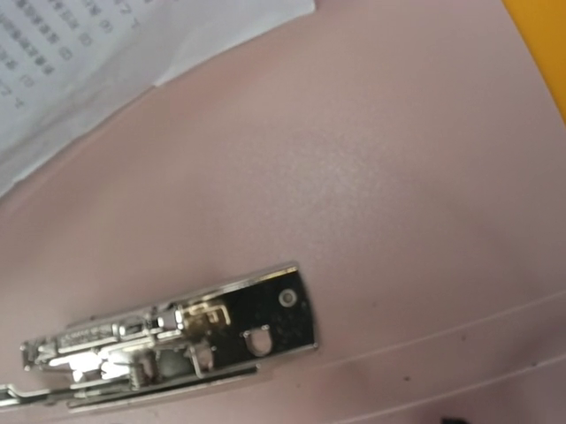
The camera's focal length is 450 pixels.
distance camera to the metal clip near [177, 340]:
144 mm.
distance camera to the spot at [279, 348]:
149 mm.
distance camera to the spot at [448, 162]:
151 mm.
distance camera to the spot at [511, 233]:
141 mm.
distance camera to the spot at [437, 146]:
154 mm.
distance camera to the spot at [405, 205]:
152 mm.
